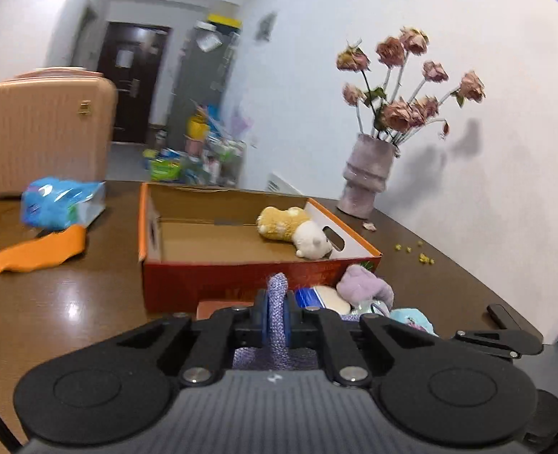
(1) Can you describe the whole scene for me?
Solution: A black gripper is reaching over a dark brown table with an open box and several soft toys on it. A vase of dried-looking pink flowers stands near a white wall, and a blue packet and an orange item lie off to the left. A dark door and some clutter can be seen blurred in the background.
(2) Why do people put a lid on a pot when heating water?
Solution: To make it boil faster
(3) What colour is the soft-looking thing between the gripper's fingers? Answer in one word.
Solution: Purple
(4) From the spot at (293, 177), how far is the brown table at (80, 299)? Roughly is fine.
Solution: Estimated: 1.4 meters.
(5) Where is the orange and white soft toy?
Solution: It is in the open box on the table.
(6) Distance of the brown table at (80, 299) from the lens? Roughly is fine.
Solution: 0.2 meters, roughly.
